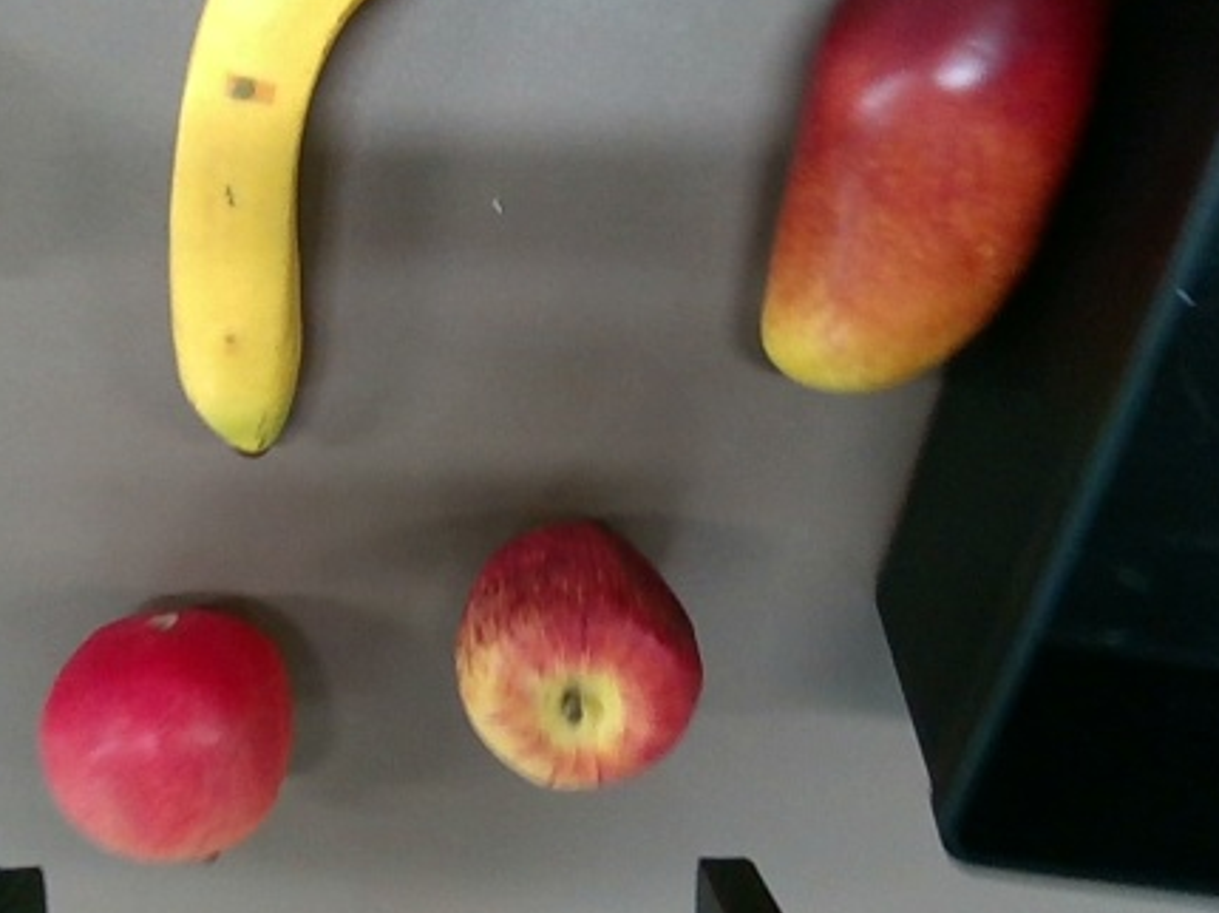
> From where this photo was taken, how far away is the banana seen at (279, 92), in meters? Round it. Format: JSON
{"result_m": 0.26}
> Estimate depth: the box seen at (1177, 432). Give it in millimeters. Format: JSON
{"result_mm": 320}
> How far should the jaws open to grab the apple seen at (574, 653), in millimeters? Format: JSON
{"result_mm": 67}
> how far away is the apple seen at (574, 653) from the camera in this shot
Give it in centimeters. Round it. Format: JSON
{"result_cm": 30}
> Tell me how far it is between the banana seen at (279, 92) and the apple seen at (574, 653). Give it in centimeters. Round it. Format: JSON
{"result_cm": 16}
